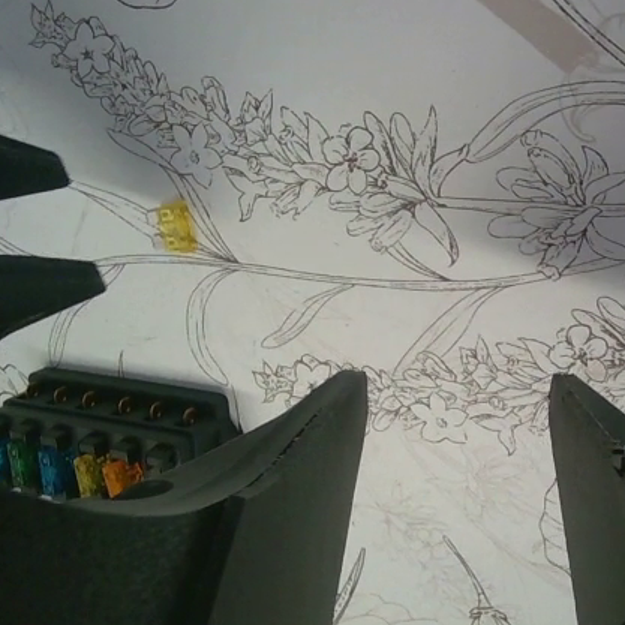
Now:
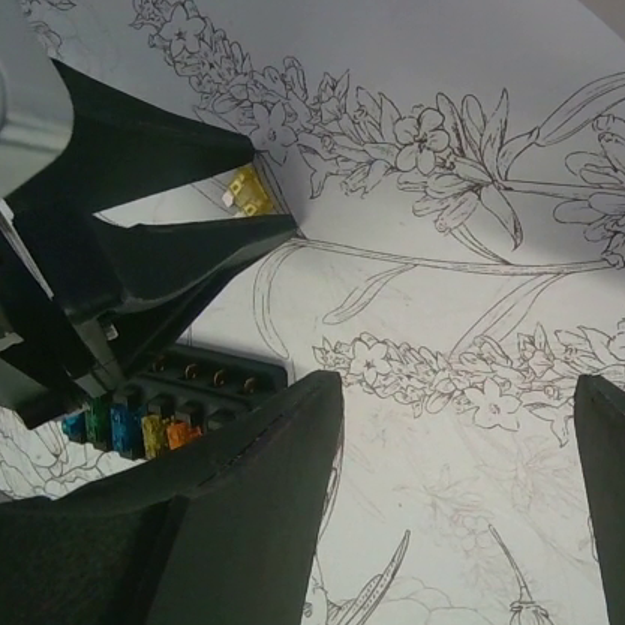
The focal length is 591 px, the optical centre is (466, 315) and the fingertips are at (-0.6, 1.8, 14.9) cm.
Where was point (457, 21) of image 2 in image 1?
[380, 39]
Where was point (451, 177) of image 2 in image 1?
[384, 196]
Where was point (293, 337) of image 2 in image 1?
[231, 363]
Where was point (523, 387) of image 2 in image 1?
[469, 400]
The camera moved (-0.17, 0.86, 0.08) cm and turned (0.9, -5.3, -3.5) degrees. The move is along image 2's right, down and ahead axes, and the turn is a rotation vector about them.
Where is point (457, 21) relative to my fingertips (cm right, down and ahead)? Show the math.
Match in image 1: (380, 39)
Lens distortion: small
Without the rotation = (380, 39) rotated by (-0.9, 5.3, 3.5) degrees = (452, 49)
Parallax in y = 49 - 21 = 28 px
Pixels from centre = 49 - 315 = -266 px
Depth = (focal length * move down - pixels from centre * move ahead) / parallax = (591 * 0.86 - (-266) * 0.08) / 28 = (508.26 - (-21.28)) / 28 = 529.54 / 28 = 18.9 cm
Right of the camera = (x - centre x) * depth / focal length = (457 - 466) * 18.9 / 591 = -0.3 cm
Down from the camera = (y - centre y) * depth / focal length = (21 - 315) * 18.9 / 591 = -9.4 cm
From the fingertips = (right, down, depth) - fingertips = (-0.3, -9.4, 18.9) - (-0.6, 1.8, 14.9) = (0.3, -11.2, 4.0) cm
Would the fingertips close on that exact spot? no
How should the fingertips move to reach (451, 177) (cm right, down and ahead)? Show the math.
Match in image 1: (384, 196)
Lens distortion: small
Without the rotation = (384, 196) rotated by (-0.9, 5.3, 3.5) degrees = (446, 203)
Parallax in y = 203 - 177 = 26 px
Pixels from centre = 203 - 315 = -112 px
Depth = (focal length * move down - pixels from centre * move ahead) / parallax = (591 * 0.86 - (-112) * 0.08) / 26 = (508.26 - (-8.96)) / 26 = 517.22 / 26 = 19.9 cm
Right of the camera = (x - centre x) * depth / focal length = (451 - 466) * 19.9 / 591 = -0.5 cm
Down from the camera = (y - centre y) * depth / focal length = (177 - 315) * 19.9 / 591 = -4.6 cm
From the fingertips = (right, down, depth) - fingertips = (-0.5, -4.6, 19.9) - (-0.6, 1.8, 14.9) = (0.1, -6.4, 5.0) cm
Would the fingertips close on that exact spot? no
